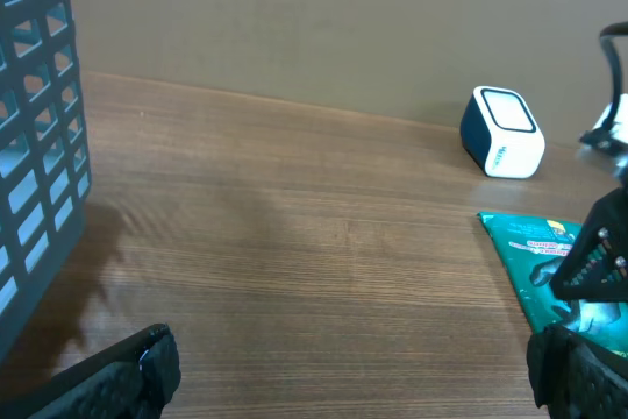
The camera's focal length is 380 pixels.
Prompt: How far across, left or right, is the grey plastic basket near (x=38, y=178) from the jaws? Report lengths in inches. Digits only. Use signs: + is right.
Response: -7.7

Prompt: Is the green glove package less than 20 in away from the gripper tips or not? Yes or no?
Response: Yes

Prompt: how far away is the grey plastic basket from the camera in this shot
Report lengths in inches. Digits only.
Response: 9.0

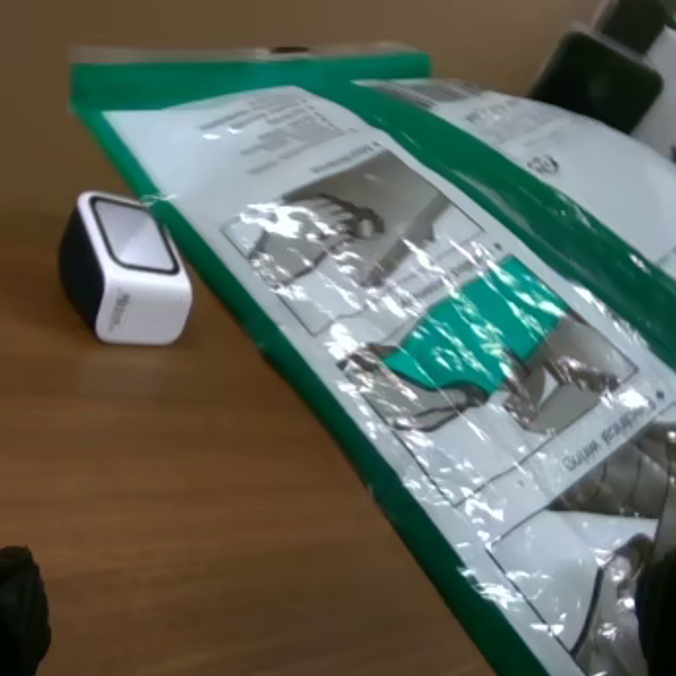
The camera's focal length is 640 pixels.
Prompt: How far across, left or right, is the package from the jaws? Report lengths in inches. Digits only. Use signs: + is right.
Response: +1.9

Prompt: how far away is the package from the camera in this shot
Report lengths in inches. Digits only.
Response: 5.0

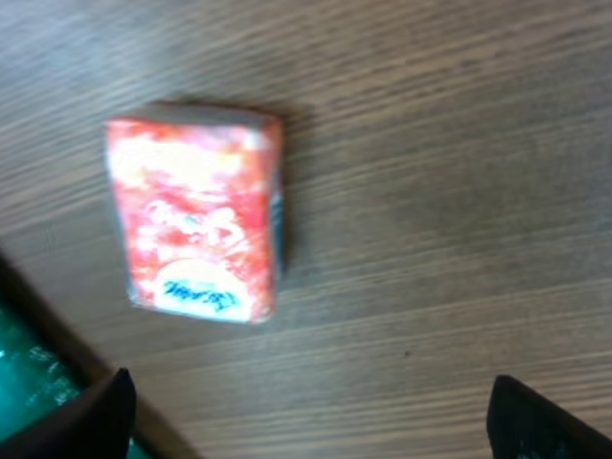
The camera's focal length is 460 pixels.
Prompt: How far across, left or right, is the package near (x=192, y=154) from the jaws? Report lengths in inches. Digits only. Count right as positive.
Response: -1.5

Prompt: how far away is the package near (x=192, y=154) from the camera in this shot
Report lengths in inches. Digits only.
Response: 5.7

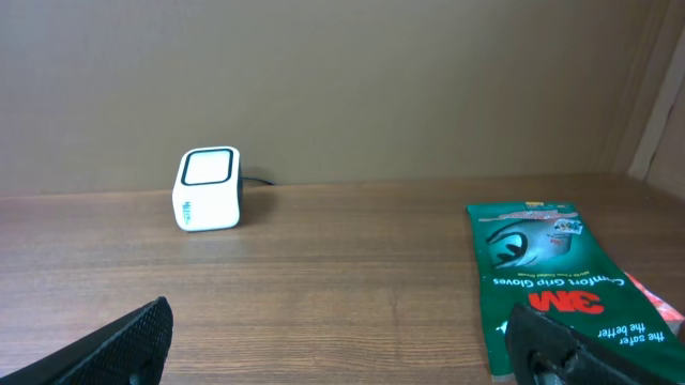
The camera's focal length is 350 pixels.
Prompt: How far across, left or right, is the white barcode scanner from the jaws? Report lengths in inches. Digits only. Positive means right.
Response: -7.4

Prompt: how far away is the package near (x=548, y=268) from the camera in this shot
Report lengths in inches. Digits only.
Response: 14.7

